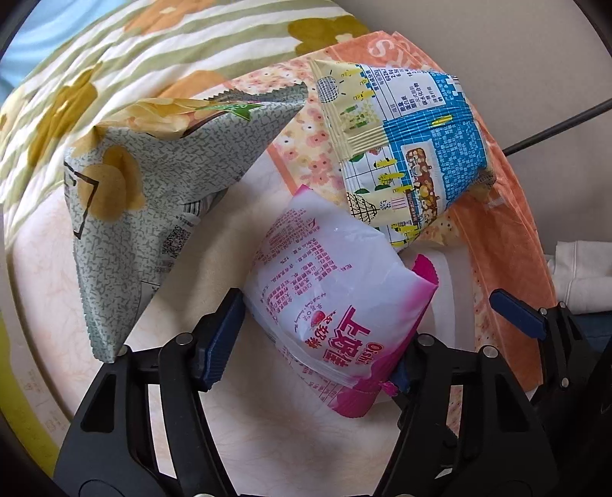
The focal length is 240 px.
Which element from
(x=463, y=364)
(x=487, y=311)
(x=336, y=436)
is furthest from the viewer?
(x=487, y=311)

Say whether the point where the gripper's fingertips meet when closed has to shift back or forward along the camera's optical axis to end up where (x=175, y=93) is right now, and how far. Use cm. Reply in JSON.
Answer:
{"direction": "forward", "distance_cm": 18.3}

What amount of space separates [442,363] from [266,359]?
3.31 inches

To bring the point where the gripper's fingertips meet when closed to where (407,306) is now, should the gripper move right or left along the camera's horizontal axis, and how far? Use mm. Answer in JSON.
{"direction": "right", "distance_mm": 32}

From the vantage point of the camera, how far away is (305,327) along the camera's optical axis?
8.0cm

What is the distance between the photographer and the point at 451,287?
0.417 feet

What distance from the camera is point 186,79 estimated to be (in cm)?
32.2

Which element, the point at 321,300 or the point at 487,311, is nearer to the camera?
the point at 321,300

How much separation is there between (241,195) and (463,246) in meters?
0.147

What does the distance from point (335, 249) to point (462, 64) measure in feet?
2.129

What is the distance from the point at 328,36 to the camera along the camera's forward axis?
38.7 cm

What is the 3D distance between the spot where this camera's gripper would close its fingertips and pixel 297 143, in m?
0.093

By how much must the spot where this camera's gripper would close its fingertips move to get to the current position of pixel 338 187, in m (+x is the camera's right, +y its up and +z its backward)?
(0.019, 0.062, -0.001)

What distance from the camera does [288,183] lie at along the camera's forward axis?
0.422ft

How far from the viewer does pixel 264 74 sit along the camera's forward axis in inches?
6.37

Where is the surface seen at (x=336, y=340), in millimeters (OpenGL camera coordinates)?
(10, -35, -74)

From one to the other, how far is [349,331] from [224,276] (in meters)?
0.072

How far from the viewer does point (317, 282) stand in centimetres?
8.3

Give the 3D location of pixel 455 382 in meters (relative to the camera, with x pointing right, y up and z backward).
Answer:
(0.055, -0.054, -0.061)

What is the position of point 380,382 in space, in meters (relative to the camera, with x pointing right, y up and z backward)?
(0.028, -0.054, -0.072)

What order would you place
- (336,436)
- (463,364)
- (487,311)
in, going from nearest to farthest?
(463,364)
(336,436)
(487,311)

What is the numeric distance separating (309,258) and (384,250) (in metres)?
0.028

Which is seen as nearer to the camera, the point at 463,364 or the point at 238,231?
the point at 463,364

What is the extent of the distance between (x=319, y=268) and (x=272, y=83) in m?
0.153

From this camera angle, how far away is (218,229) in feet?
0.394

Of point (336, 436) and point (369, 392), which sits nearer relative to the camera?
point (369, 392)

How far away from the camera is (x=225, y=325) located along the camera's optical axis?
0.085m
